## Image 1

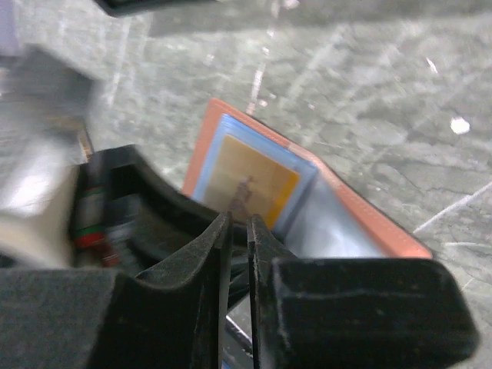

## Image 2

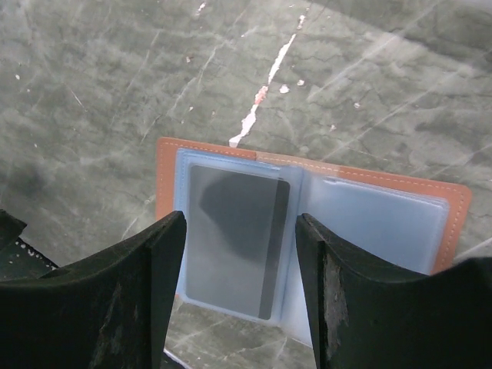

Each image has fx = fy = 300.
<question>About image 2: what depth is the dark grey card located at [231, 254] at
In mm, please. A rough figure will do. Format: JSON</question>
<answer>{"value_mm": 174}</answer>
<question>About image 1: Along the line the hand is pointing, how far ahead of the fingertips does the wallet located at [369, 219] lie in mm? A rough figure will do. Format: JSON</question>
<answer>{"value_mm": 11}</answer>
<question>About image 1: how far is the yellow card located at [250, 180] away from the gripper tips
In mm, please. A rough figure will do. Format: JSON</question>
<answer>{"value_mm": 78}</answer>
